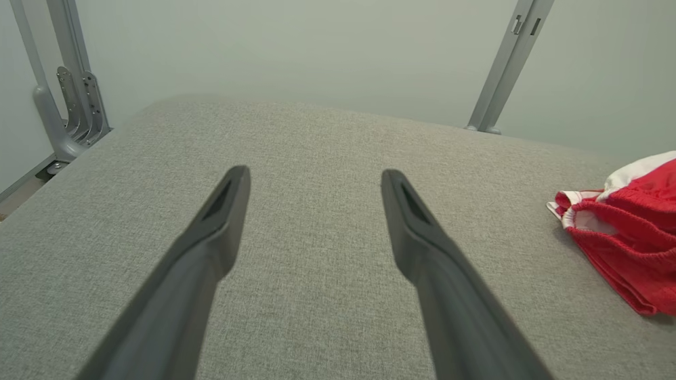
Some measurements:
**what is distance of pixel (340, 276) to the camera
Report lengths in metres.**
0.240 m

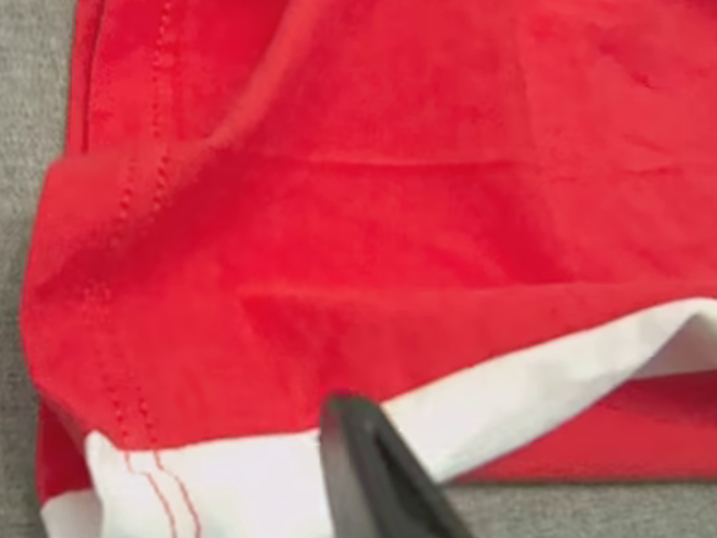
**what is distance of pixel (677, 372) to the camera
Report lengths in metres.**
0.191 m

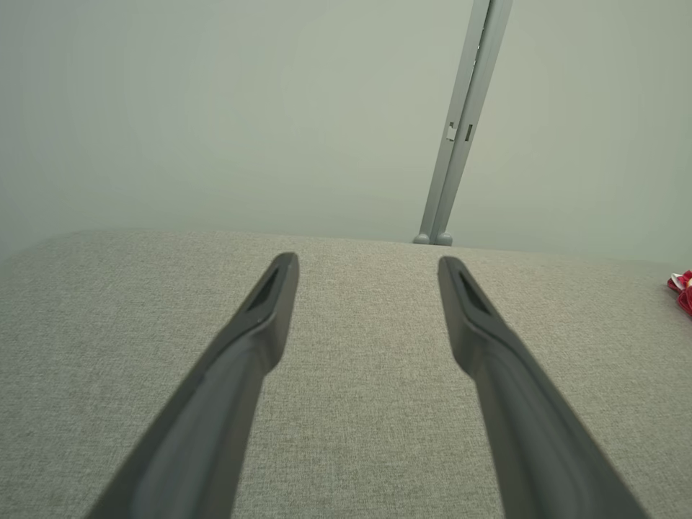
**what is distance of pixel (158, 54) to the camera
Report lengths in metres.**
0.481 m

